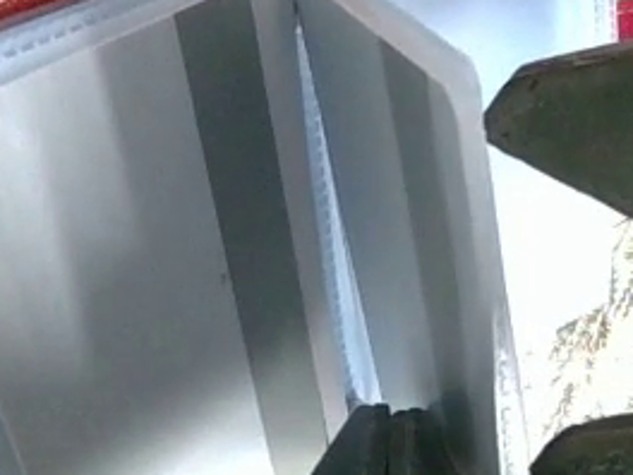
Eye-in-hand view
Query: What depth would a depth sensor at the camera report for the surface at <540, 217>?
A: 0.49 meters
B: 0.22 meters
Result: B
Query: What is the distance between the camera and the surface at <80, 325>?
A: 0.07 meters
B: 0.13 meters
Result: B
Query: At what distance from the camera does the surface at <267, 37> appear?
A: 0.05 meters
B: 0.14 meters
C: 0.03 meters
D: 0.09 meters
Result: B
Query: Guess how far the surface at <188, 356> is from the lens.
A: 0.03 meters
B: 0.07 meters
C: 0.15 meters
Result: C
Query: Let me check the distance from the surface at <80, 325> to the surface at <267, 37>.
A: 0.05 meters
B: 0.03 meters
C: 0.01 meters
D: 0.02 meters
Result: A
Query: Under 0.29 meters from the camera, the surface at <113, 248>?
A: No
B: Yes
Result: B
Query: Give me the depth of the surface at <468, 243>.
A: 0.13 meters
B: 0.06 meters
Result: A
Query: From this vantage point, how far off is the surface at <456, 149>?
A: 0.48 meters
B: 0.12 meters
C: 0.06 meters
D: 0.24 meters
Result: B
